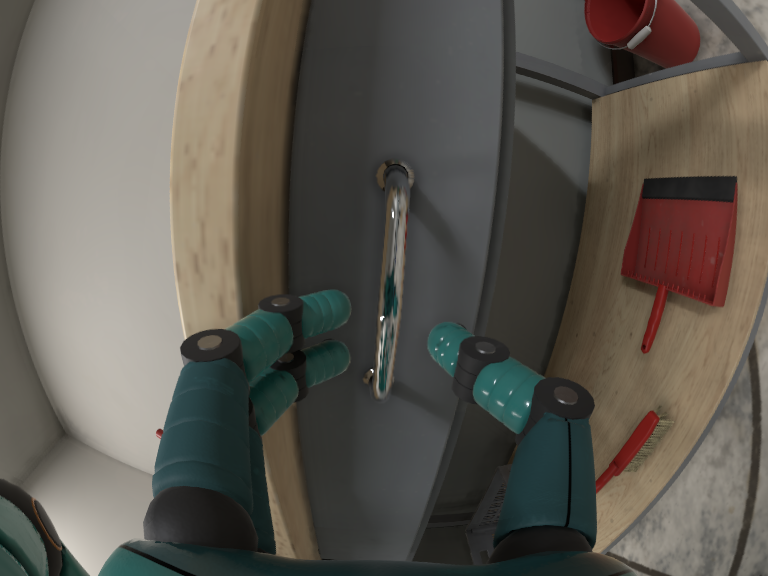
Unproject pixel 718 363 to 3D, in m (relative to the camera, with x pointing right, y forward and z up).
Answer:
(0.543, 0.275, -0.123)

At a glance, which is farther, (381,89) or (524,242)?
(524,242)

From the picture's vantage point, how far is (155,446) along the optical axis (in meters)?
1.04

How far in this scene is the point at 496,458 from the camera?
1062 mm

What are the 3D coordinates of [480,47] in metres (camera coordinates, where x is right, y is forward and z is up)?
(0.057, 0.136, 0.141)

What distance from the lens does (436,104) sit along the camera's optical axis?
148 millimetres

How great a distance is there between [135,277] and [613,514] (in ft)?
4.88

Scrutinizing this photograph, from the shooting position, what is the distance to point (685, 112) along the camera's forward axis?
12.23 inches

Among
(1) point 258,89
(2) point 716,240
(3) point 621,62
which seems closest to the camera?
(1) point 258,89

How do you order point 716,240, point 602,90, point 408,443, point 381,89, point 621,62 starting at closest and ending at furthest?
point 381,89
point 408,443
point 716,240
point 602,90
point 621,62

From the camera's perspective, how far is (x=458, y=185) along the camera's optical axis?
0.16 m

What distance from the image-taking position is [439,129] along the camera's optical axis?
15.3 centimetres

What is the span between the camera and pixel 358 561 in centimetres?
2.9

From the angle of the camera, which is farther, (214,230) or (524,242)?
(524,242)

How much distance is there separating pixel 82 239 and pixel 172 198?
3.951 ft

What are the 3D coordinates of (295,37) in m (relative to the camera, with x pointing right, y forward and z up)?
(-0.051, 0.131, 0.144)

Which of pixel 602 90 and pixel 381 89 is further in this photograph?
pixel 602 90

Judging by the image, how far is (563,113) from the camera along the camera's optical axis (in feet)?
2.21

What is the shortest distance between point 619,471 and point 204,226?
72.4cm

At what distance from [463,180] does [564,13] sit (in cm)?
101.8

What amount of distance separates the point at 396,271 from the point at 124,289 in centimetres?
112.4

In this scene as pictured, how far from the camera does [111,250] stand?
2.485 feet

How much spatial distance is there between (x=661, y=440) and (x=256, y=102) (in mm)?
733
